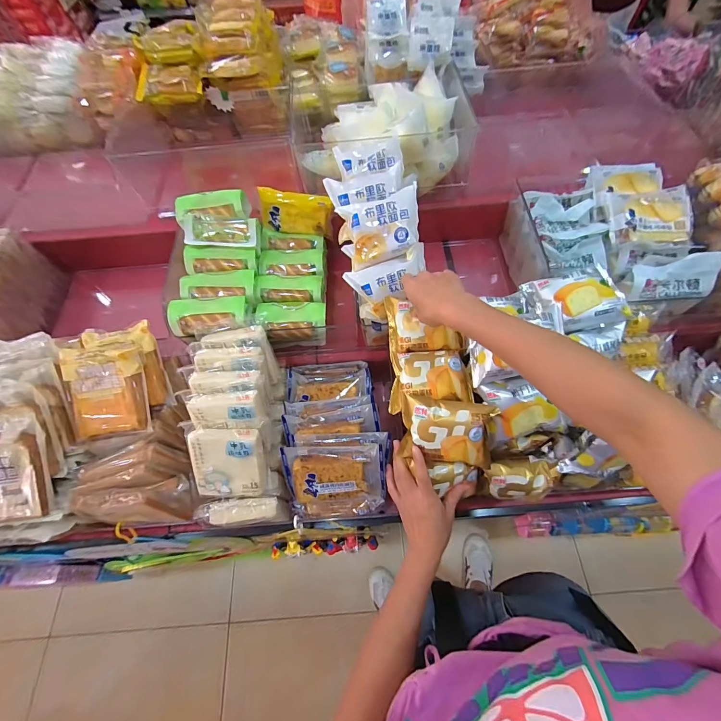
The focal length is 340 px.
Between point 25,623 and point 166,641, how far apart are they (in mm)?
459

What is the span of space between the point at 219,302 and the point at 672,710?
0.65m

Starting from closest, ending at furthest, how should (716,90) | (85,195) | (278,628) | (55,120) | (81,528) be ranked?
(81,528) < (716,90) < (55,120) < (85,195) < (278,628)

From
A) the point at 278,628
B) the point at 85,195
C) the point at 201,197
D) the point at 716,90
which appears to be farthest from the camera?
the point at 278,628

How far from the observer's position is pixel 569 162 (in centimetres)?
72.7

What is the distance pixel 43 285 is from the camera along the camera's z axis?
75.8 centimetres

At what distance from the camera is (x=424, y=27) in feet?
2.29

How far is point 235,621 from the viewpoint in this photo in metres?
1.18

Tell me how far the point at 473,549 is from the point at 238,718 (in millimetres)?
897

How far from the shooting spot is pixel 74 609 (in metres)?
1.25

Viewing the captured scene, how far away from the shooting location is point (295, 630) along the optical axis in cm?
119.9

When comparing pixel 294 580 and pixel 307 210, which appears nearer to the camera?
pixel 307 210

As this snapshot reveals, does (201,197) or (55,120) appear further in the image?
(55,120)

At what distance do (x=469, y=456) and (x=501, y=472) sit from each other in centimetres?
6.8

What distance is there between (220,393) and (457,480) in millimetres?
373

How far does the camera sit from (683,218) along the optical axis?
0.61 metres

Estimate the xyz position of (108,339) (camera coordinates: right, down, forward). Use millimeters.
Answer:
(-417, -35, 580)

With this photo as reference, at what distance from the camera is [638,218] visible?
0.61 metres

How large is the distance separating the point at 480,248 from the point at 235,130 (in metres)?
0.68

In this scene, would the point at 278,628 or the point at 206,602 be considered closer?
the point at 278,628

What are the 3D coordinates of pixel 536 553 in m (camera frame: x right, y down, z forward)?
(0.650, 0.713, 1.260)

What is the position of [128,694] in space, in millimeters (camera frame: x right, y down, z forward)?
(-784, 1131, 1184)

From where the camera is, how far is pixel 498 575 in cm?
128.4
